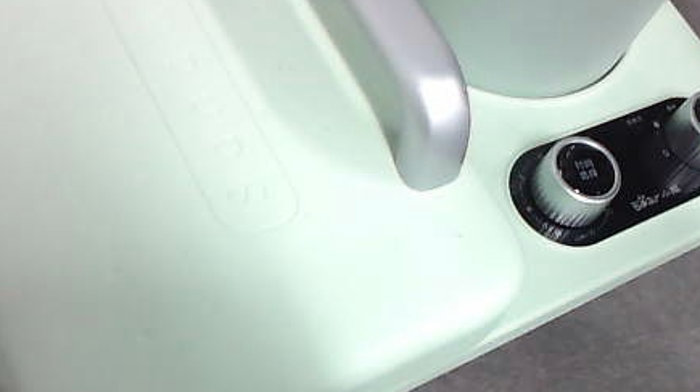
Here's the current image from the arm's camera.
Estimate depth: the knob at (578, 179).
0.296 metres
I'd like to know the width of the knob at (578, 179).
0.032 metres
